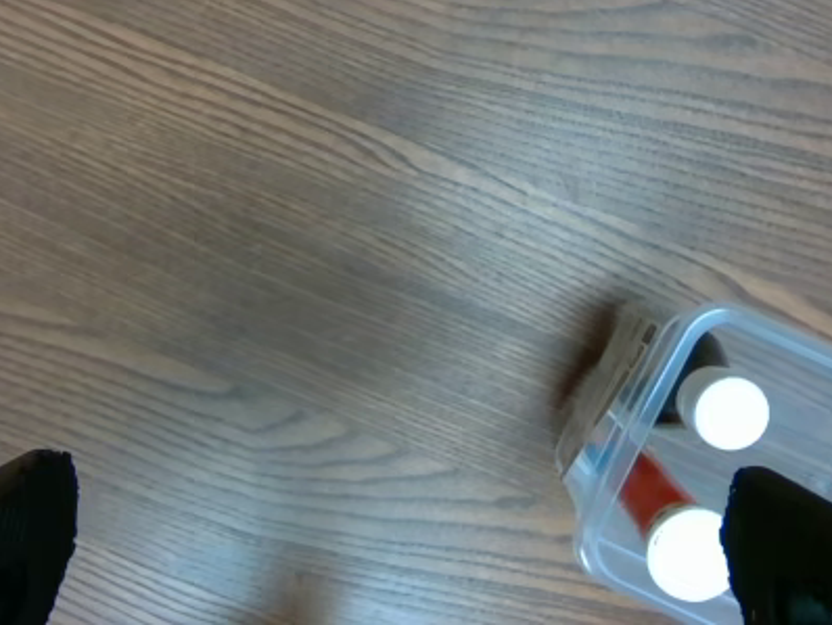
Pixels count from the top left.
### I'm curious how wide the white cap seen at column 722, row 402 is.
0.034 metres

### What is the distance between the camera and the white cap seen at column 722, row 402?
0.264 metres

